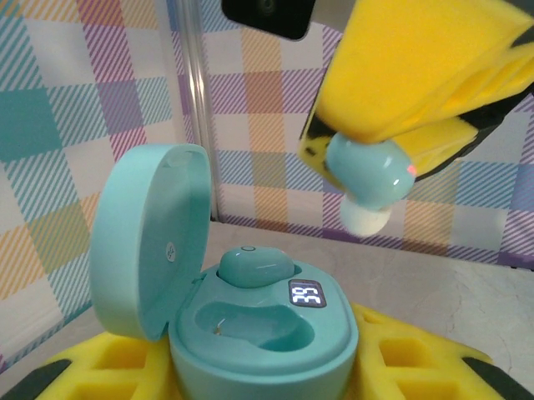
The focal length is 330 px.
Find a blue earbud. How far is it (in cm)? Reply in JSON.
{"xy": [247, 267], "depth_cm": 8.4}
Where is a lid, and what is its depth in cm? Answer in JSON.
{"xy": [148, 241], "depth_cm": 6.5}
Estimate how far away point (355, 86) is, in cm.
6.8
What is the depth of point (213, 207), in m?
0.866
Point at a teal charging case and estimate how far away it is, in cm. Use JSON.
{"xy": [259, 325], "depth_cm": 6.9}
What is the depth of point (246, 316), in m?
0.072
